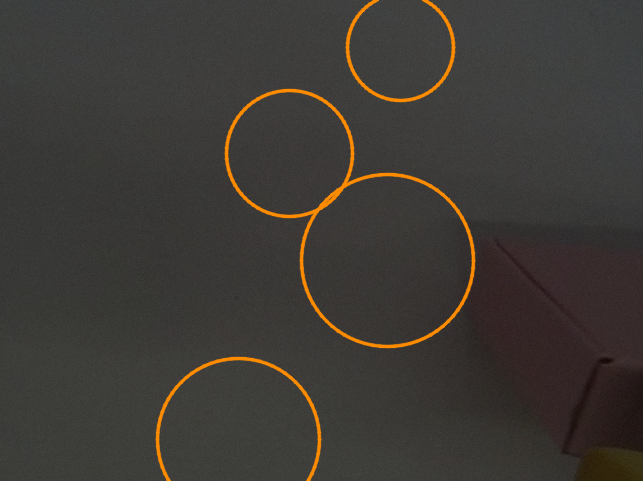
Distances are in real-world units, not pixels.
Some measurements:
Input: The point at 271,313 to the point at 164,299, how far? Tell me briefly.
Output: approx 4.9 centimeters
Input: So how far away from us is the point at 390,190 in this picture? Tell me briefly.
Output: 33.0 centimeters.
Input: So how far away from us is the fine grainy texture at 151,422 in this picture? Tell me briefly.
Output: Close to 25.5 centimeters.
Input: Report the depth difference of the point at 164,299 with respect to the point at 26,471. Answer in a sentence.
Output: My estimate is 4.0 centimeters.
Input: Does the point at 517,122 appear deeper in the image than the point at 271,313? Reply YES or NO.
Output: YES
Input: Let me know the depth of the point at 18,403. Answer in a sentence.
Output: That's 24.1 centimeters.
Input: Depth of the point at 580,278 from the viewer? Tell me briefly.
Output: Estimated at 26.3 centimeters.
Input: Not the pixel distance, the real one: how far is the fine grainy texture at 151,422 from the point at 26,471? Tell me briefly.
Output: Close to 5.1 centimeters.
